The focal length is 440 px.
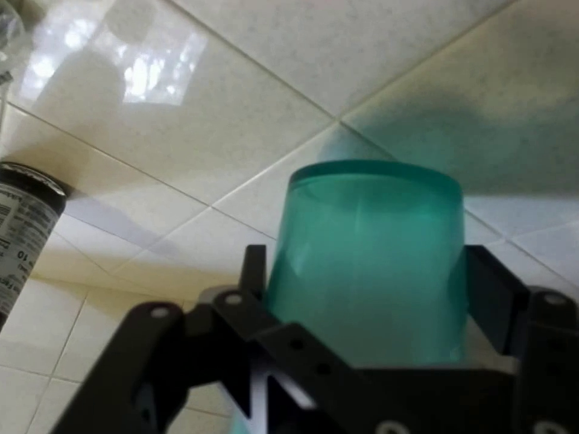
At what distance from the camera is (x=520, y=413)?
0.07 metres

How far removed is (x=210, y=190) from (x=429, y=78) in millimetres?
127

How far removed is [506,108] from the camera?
0.471 feet

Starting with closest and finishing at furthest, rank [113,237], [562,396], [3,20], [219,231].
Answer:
[562,396]
[3,20]
[219,231]
[113,237]

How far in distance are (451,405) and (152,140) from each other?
0.532 feet

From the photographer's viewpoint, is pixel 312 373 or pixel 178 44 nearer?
pixel 312 373

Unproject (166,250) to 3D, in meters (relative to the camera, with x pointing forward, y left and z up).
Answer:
(0.317, 0.089, -0.024)

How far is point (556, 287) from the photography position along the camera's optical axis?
246 millimetres

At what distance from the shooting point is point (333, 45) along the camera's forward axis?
0.13 meters

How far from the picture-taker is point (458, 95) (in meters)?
0.14

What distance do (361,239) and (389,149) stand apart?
0.04 meters

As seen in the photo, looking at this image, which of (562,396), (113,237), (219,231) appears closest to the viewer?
(562,396)

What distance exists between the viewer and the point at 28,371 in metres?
0.43

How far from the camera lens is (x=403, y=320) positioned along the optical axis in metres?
0.14

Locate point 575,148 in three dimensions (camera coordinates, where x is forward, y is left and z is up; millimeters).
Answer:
(153, -97, 23)

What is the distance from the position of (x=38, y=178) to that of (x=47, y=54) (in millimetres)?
105

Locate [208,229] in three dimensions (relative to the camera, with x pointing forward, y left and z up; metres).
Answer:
(0.271, 0.050, -0.008)

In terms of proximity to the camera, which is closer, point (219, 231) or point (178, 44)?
point (178, 44)

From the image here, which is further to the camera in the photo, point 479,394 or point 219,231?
point 219,231

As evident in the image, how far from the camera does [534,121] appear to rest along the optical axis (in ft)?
0.48

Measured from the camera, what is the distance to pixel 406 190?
151mm

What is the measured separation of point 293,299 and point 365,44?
8.3 cm

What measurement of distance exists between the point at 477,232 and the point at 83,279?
379 mm
